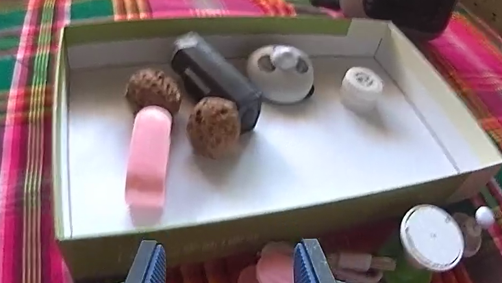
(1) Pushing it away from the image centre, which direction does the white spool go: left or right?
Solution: right
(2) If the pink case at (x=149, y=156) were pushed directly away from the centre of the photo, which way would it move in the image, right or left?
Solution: left
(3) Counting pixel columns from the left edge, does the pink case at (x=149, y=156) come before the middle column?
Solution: yes
